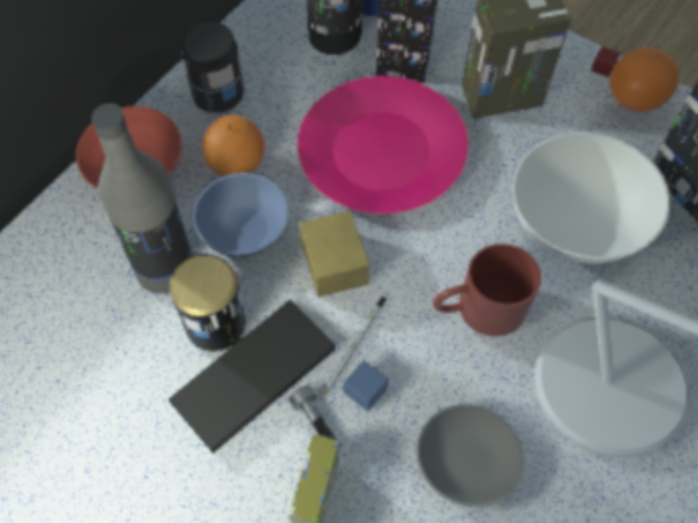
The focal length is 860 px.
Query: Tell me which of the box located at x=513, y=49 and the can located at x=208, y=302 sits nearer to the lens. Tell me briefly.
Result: It's the can.
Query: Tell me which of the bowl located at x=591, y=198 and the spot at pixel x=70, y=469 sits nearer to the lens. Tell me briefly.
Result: It's the spot at pixel x=70, y=469.
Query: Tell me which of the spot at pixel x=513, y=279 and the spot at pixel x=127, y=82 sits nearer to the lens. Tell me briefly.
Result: It's the spot at pixel x=513, y=279.
